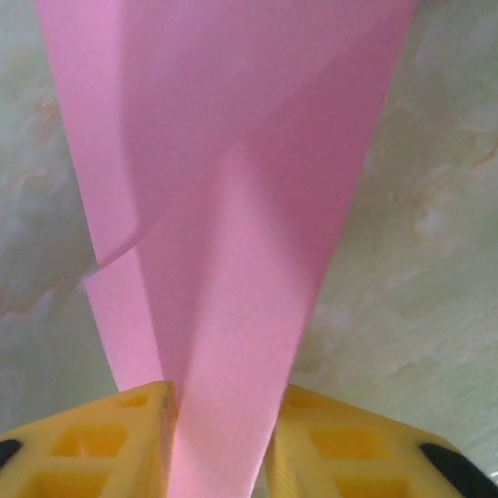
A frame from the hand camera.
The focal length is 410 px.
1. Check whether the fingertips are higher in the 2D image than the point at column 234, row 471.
yes
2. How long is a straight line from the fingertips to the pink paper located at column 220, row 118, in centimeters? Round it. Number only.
7
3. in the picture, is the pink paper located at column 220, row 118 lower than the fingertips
no
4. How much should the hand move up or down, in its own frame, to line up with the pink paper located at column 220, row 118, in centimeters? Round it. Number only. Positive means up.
5
